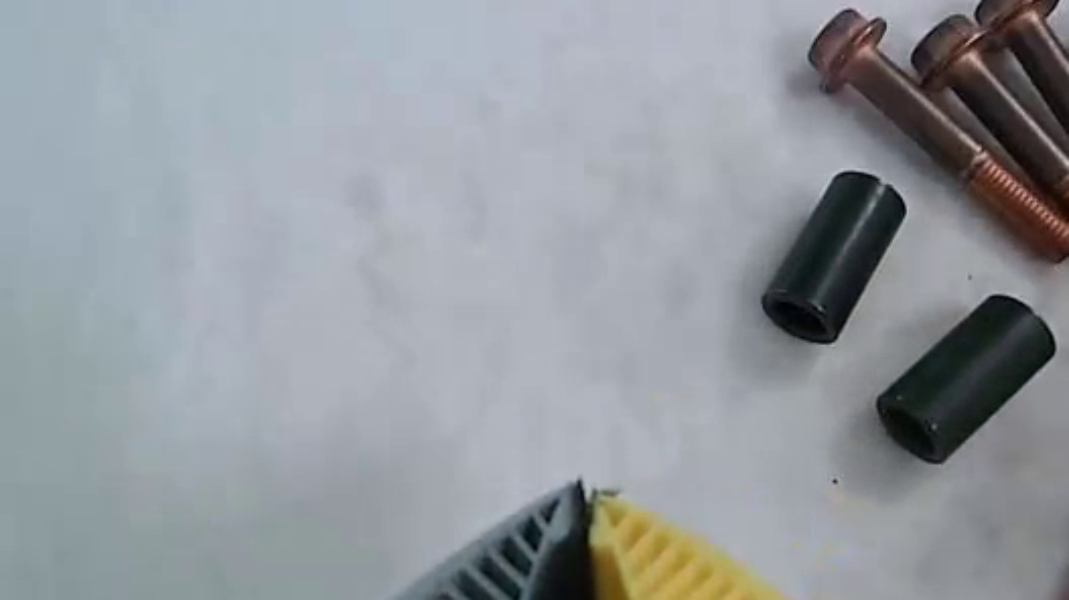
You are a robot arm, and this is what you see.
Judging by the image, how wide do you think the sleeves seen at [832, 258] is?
17 millimeters
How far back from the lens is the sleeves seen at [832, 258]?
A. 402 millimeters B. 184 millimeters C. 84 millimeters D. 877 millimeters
B
